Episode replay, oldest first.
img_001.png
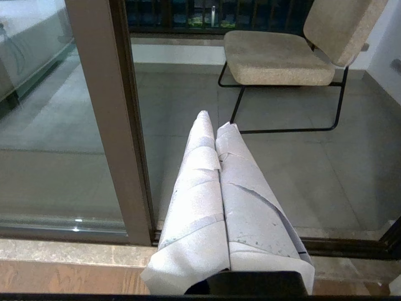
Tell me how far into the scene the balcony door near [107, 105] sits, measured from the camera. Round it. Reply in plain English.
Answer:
It's roughly 0.6m from the lens.
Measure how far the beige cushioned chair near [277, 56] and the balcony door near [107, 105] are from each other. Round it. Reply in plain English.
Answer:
Straight line: 1.2m.
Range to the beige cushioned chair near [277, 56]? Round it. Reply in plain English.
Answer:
1.5m.
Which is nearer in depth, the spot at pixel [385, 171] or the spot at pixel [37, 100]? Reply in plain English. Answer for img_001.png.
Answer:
Looks like the spot at pixel [37, 100].
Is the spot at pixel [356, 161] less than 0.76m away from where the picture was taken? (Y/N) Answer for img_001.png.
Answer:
N
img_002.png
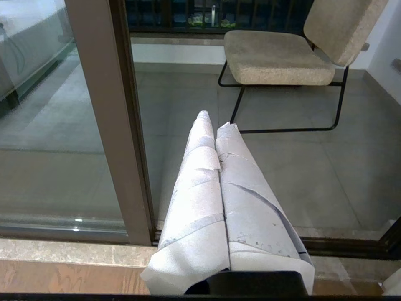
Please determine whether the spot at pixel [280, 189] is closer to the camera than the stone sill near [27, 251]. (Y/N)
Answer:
N
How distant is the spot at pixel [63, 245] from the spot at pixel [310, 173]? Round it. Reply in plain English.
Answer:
My estimate is 1.2m.
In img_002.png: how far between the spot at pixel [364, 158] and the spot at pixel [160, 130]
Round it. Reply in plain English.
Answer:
They're about 1.2m apart.
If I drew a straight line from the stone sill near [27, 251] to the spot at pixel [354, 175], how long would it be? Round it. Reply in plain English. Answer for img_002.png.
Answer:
I'd say 1.5m.
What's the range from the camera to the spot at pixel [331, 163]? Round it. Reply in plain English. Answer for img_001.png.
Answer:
Roughly 1.5m from the viewpoint.
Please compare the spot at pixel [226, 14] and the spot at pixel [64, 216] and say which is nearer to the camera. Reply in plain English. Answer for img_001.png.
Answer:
The spot at pixel [64, 216] is in front.
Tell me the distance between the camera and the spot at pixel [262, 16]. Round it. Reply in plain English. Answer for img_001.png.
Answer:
The spot at pixel [262, 16] sits about 2.1m away.
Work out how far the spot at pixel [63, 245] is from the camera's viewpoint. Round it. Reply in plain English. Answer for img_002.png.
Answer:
About 1.0m.
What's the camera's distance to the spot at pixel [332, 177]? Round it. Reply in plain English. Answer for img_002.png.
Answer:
It's about 1.4m away.
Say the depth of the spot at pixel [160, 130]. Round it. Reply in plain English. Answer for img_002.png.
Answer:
1.7m, roughly.
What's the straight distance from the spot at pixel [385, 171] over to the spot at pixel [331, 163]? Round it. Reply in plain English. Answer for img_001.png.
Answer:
Roughly 0.3m.
